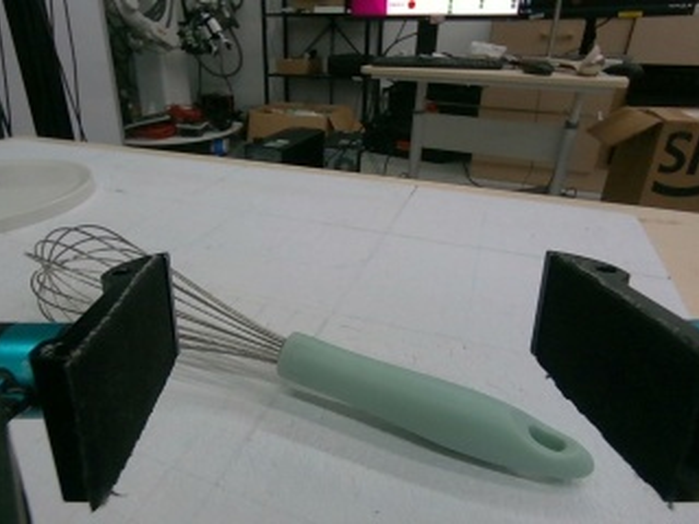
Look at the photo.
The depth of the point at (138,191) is 0.46 meters.
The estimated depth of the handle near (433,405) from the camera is 0.19 meters.
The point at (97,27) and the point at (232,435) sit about 2.36 meters from each other.
